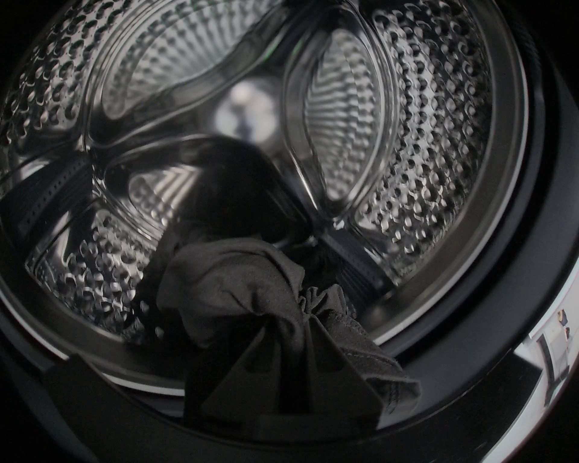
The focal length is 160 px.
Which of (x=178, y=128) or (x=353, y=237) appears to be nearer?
(x=178, y=128)

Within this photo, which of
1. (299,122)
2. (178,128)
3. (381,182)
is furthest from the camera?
(381,182)

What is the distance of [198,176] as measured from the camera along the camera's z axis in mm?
197

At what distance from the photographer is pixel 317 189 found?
0.890ft

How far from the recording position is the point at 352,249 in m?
0.247

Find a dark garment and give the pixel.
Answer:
[236,278]

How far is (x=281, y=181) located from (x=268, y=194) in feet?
0.095

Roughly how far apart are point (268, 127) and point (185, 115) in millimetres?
105

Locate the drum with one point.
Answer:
(422, 120)

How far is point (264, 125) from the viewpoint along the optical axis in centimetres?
17.7

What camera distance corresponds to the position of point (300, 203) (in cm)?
27.1

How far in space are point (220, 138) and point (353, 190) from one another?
25.6 cm

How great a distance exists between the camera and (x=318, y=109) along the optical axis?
0.194m

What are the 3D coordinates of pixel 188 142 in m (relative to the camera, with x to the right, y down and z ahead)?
(-0.128, -0.112, 0.160)

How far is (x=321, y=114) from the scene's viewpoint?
203 mm

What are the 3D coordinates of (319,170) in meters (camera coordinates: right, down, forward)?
(0.050, -0.104, 0.253)

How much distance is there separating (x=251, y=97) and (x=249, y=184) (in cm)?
11.9

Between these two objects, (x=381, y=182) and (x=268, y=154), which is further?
(x=381, y=182)

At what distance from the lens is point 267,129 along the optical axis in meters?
0.181
